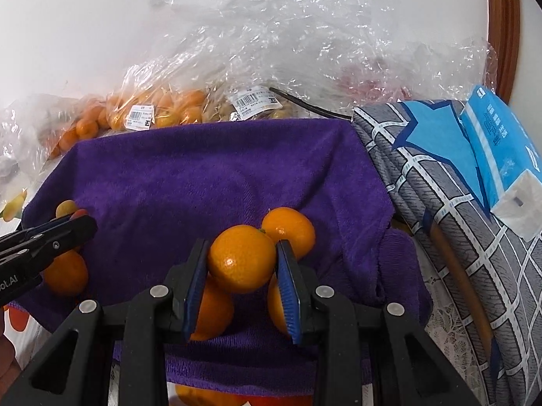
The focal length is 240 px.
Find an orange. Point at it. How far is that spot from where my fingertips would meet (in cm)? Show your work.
Where the fingertips would meet: at (243, 251), depth ≈ 12.9 cm
Orange: at (242, 255), depth ≈ 10.2 cm
Forward = object depth - fingertip depth = 10.2 - 12.9 = -2.7 cm
Right of the fingertips ≈ -0.1 cm
Down from the fingertips ≈ -0.6 cm
Total distance = √(forward² + right² + down²) = √((-2.7)² + (-0.1)² + (-0.6)²) = 2.8 cm
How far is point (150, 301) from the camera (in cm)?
7.0
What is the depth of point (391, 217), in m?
0.126
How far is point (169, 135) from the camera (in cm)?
23.6
